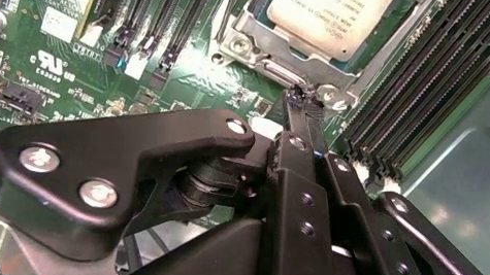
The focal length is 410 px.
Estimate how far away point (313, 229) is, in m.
0.085
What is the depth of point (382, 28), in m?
0.177
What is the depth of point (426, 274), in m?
0.106
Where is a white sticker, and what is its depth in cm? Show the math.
Position in the image: (58, 24)
Endpoints: (54, 37), (64, 13)
Span in pixels = √((64 − 54)² + (37 − 13)²) = 26 px
Physical span ≈ 1.2 cm
Depth = focal length × physical span / span in pixels = 410 × 1.2 / 26 = 18.9 cm
